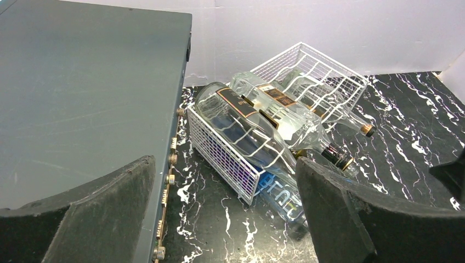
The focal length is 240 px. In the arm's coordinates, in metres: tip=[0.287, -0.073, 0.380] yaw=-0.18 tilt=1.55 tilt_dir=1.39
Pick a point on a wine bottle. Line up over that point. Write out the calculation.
Wine bottle: pixel (299, 127)
Where the gripper would land: (221, 205)
Offset right in the picture ≈ 0.145 m
Offset up in the picture ≈ 0.204 m
Picture right, in the arm's axes = (cos(yaw), sin(yaw)) = (cos(-0.18), sin(-0.18)) = (0.984, -0.179)
Picture up, in the arm's axes = (-sin(yaw), cos(yaw)) = (0.179, 0.984)
Move = offset right × picture right + offset up × picture up = 0.145 × (0.984, -0.179) + 0.204 × (0.179, 0.984) = (0.179, 0.175) m
Target = tip + move = (0.287, -0.073) + (0.179, 0.175) = (0.466, 0.102) m
Length of the move = √(0.179² + 0.175²) = 0.250 m
Already lined up (within 0.02 m)? 0.250 ≥ 0.02, so no
